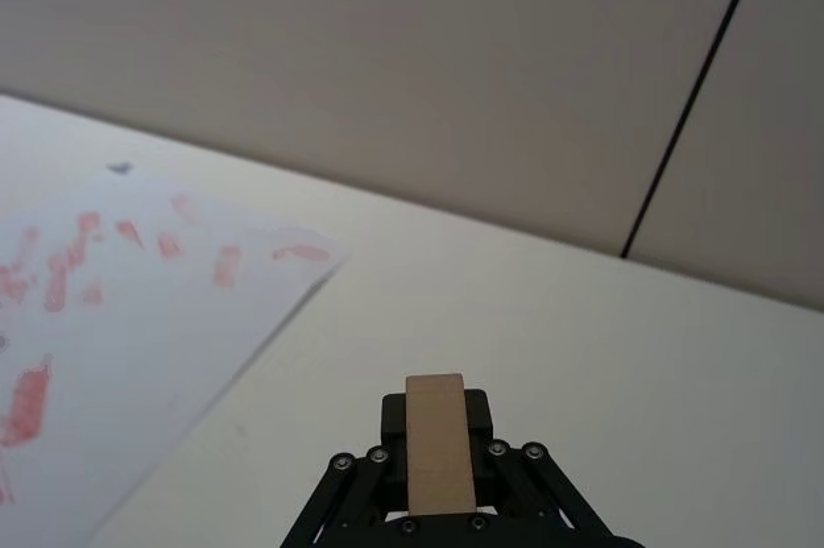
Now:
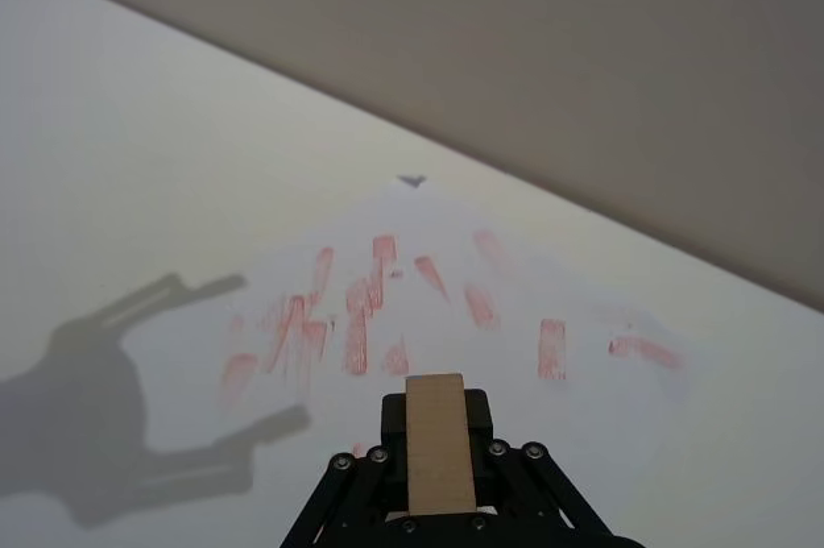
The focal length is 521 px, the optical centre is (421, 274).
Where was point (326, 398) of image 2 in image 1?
[24, 332]
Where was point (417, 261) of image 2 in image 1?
[118, 226]
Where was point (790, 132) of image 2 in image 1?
[372, 81]
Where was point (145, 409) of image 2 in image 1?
out of view
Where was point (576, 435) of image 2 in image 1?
[236, 315]
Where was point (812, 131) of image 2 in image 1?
[384, 78]
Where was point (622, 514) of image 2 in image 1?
[263, 355]
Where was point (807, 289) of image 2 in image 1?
[431, 194]
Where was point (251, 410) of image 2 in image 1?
out of view
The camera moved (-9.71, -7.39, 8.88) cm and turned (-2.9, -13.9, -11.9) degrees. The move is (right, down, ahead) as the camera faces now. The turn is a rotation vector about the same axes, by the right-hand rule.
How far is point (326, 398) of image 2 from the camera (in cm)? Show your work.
In image 1: (24, 332)
Lens distortion: small
Without the rotation = (24, 332) rotated by (2.9, 13.9, 11.9) degrees = (195, 240)
Shift in y = 240 − 398 = -158 px
Pixels from centre = 240 − 274 = -34 px
Depth = (focal length × move down − pixels from centre × move ahead) / shift = (521 × (-7.39) − (-34) × 8.88) / (-158) = (-3850.19 − (-301.92)) / (-158) = -3548.27 / (-158) = 22.5 cm
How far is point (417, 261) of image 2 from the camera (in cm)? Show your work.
In image 1: (118, 226)
Lens distortion: small
Without the rotation = (118, 226) rotated by (2.9, 13.9, 11.9) degrees = (283, 162)
Shift in x = 283 − 417 = -134 px
Pixels from centre = 283 − 421 = -138 px
Depth = (focal length × move right − pixels from centre × move ahead) / shift = (521 × (-9.71) − (-138) × 8.88) / (-134) = (-5058.91 − (-1225.44)) / (-134) = -3833.47 / (-134) = 28.6 cm
